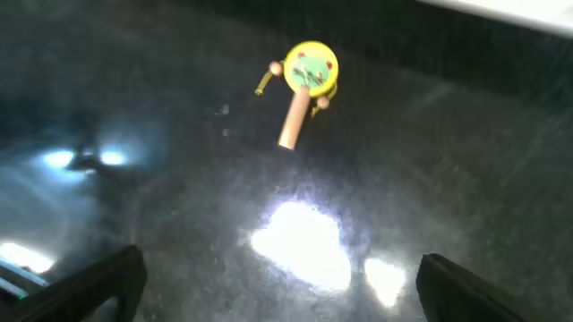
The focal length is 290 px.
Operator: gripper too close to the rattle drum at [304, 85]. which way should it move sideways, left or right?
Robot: Left.
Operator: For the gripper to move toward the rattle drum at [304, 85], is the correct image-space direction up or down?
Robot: Up.
